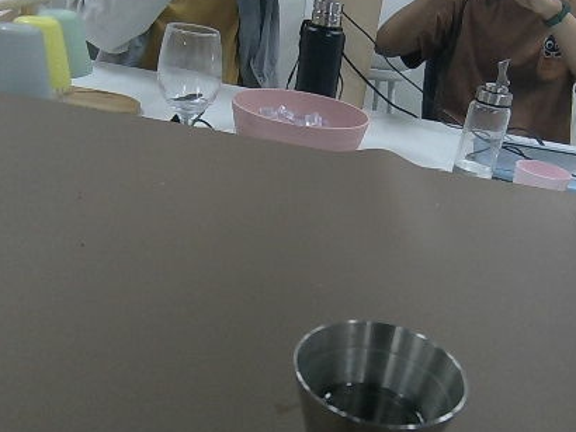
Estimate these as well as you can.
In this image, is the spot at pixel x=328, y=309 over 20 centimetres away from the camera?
Yep
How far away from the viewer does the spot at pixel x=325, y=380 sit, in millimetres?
192
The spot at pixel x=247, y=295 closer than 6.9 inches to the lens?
Nope
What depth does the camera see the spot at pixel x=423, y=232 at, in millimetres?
564
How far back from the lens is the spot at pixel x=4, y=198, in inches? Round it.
20
